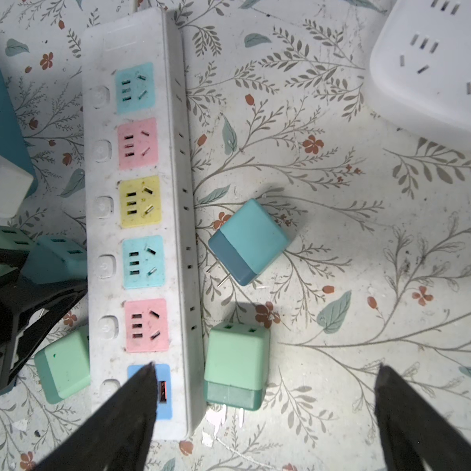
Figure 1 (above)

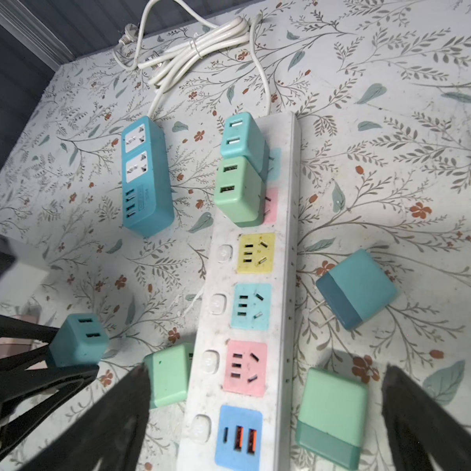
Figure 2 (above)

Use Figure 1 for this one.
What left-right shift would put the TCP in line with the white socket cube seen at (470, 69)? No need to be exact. 12 cm right
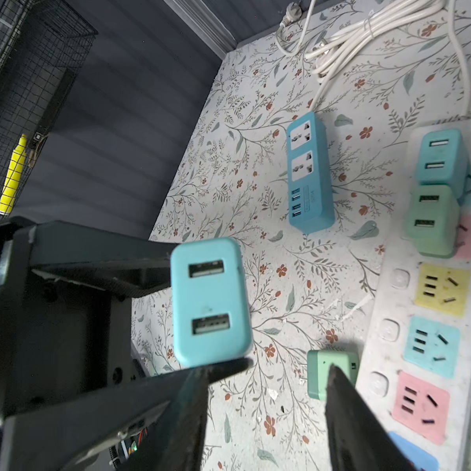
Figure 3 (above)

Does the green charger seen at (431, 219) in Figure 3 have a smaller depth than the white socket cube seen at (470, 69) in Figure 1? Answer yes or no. no
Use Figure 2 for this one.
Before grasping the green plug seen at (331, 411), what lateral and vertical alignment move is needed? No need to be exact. 4 cm right / 9 cm down
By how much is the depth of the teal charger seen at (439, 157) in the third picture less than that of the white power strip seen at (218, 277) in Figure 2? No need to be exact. 4 cm
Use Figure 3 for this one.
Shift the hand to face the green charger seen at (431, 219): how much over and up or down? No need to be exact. 12 cm right / 1 cm up
